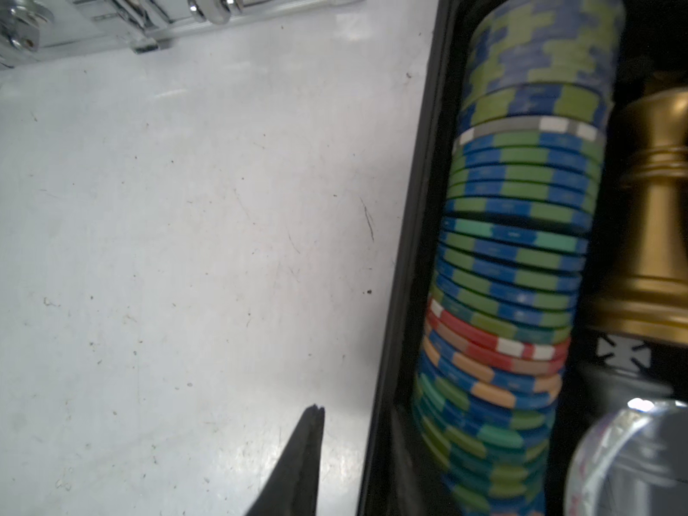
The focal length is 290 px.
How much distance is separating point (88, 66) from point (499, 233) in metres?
0.21

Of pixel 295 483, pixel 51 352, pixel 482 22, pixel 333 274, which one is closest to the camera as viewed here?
pixel 295 483

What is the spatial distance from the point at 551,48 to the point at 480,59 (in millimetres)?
18

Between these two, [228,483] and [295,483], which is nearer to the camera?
[295,483]

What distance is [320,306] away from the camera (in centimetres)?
12.5

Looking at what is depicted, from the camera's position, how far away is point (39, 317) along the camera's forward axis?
0.500 feet

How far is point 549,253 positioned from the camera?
0.07 metres

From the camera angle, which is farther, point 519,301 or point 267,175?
point 267,175

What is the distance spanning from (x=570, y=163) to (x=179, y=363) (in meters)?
0.16

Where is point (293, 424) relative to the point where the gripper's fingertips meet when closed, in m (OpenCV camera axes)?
(-0.026, 0.016, 0.030)

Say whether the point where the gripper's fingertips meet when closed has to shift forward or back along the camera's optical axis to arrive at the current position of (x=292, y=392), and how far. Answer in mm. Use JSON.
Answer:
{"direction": "forward", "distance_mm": 31}

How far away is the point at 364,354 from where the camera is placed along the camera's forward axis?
12.1 cm

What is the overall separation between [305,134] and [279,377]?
0.10m

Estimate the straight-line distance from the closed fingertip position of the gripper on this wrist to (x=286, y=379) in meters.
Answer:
0.04

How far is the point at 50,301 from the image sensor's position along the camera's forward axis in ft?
0.50

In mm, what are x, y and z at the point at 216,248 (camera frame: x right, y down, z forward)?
(-58, -4, 136)

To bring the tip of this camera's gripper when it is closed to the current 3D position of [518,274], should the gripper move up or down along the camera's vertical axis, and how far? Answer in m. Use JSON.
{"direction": "up", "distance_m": 0.047}

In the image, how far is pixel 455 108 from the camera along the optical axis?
0.09 m

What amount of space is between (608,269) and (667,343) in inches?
0.90

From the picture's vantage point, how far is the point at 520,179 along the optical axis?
0.07 metres

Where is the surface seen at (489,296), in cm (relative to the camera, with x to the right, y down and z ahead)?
(3.8, 0.9, 7.3)

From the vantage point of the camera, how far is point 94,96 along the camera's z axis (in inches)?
5.98

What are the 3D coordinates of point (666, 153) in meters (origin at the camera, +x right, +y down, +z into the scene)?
(0.095, -0.029, 0.081)

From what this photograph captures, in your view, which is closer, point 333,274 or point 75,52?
point 333,274

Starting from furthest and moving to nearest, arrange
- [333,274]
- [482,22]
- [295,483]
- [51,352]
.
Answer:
[51,352], [333,274], [482,22], [295,483]

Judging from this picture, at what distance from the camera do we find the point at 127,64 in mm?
149
